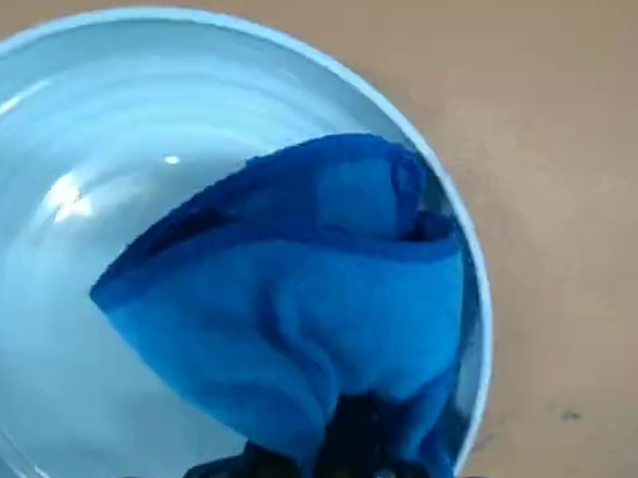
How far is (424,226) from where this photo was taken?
0.499ft

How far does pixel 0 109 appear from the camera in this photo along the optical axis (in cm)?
16.0

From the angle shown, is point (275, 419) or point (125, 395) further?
point (125, 395)

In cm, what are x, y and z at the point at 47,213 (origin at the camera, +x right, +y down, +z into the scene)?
(-9.0, -0.8, 17.3)

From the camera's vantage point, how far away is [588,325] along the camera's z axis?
0.173m

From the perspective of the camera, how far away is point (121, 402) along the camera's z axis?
0.175 meters

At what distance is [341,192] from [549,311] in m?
0.089

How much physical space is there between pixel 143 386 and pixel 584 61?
0.616 ft

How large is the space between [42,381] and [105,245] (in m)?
0.053

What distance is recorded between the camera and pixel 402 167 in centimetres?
15.1

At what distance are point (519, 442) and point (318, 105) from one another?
13.9 centimetres

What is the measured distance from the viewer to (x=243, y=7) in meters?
0.172

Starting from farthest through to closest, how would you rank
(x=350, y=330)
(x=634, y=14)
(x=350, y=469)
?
(x=634, y=14)
(x=350, y=330)
(x=350, y=469)

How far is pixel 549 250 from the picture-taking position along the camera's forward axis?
0.564 feet

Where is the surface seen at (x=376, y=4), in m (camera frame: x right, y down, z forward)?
(0.019, -0.078, 0.170)

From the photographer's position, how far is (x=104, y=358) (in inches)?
6.86

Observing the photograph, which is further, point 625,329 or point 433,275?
point 625,329

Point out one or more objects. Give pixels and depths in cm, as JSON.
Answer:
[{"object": "blue cloth", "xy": [309, 312], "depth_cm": 13.8}, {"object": "plastic plate", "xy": [22, 285], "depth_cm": 17.5}]
